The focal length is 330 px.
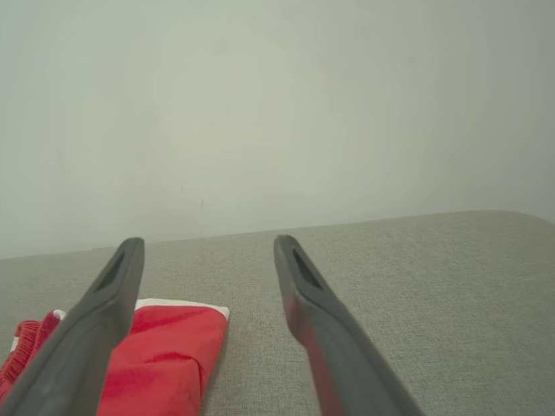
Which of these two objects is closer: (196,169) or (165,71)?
(165,71)

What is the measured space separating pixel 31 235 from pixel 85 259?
32.9 centimetres

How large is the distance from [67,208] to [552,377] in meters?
0.755

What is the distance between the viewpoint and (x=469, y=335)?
0.885 feet

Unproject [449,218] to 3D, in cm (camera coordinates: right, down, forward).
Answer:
(23.1, 1.5, 48.6)

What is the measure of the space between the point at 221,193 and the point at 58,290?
0.339 m

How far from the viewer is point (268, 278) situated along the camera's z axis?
1.172 ft

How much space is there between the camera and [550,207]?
64.9cm

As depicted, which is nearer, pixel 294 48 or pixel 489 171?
pixel 294 48

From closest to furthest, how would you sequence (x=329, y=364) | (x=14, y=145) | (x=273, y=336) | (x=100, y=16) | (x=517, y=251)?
1. (x=329, y=364)
2. (x=273, y=336)
3. (x=517, y=251)
4. (x=100, y=16)
5. (x=14, y=145)

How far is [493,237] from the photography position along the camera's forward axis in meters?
0.418

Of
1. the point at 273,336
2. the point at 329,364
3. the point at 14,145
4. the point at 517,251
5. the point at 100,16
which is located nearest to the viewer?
the point at 329,364

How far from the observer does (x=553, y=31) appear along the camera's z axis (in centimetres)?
55.7

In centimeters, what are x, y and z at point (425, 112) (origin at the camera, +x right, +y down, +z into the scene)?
(23.7, -15.5, 59.1)

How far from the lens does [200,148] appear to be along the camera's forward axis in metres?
0.598

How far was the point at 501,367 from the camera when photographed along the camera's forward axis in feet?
0.797

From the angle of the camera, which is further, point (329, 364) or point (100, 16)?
point (100, 16)

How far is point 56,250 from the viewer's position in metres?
0.661

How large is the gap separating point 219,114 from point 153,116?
12.1 centimetres

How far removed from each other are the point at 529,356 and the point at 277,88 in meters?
0.480

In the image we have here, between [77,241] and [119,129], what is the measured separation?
0.902ft

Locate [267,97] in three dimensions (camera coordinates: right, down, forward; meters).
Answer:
(-0.020, -0.187, 0.574)

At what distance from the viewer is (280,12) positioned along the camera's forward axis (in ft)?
1.758
